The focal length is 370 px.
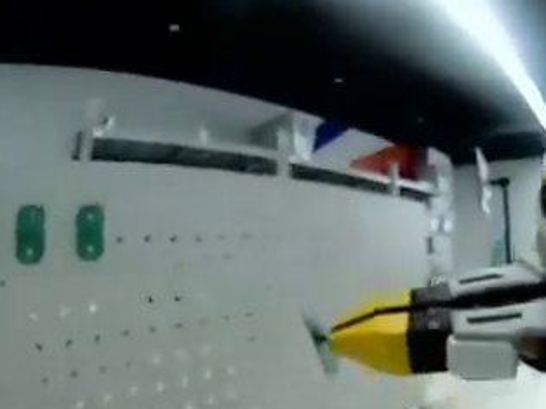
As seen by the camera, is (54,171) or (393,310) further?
(54,171)

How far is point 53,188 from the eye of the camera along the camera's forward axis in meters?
0.258

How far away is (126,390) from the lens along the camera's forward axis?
0.881 feet

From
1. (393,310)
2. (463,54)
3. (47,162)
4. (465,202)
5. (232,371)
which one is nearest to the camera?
(393,310)

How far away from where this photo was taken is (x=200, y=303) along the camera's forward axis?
329 mm

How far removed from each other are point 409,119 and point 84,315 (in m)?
4.387

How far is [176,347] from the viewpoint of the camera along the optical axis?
1.003ft

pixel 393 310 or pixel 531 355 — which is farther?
pixel 393 310

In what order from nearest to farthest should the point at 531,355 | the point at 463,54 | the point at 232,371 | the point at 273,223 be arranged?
the point at 531,355
the point at 232,371
the point at 273,223
the point at 463,54

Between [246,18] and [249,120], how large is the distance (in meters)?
1.187

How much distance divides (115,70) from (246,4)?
116.5cm

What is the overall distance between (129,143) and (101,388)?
2.196 m

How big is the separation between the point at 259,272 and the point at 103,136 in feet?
6.668

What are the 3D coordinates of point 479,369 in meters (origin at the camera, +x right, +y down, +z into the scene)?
(0.088, 0.069, 0.129)

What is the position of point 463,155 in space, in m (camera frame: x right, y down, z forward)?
(2.710, -0.811, 4.878)

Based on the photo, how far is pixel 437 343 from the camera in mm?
144

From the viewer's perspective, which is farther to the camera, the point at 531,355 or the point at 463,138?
the point at 463,138

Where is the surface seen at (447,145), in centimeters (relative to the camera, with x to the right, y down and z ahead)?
(242.6, -93.1, 483.8)

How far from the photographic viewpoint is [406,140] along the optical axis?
4.751 metres

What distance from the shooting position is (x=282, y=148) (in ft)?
9.431

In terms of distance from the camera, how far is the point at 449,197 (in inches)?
183.87

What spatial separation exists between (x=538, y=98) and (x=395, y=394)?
386.8cm

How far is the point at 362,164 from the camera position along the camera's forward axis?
4.428 m
